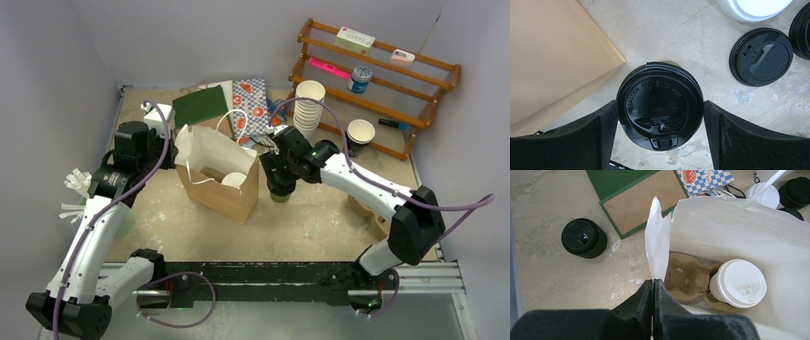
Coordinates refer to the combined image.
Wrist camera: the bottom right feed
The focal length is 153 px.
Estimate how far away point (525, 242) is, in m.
0.391
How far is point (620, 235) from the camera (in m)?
0.399
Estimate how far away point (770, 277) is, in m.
0.290
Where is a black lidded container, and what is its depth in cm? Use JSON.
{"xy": [584, 238], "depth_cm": 33.7}
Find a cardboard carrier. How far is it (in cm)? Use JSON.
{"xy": [685, 276], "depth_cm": 35.2}
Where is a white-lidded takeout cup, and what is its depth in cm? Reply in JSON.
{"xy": [740, 283], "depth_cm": 27.1}
